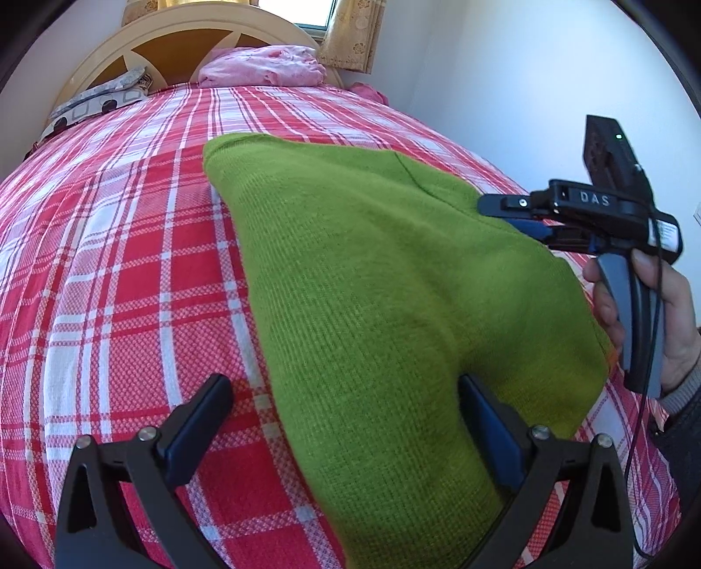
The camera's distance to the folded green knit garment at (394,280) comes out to 3.9 inches.
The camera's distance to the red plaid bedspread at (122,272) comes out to 5.2 inches.
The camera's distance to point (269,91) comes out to 26.9 inches.
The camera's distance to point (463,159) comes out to 17.0 inches.
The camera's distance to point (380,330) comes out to 3.3 inches.
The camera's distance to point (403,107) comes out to 63.6 inches.
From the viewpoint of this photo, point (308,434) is 2.9 inches away.
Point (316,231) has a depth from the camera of 4.1 inches.
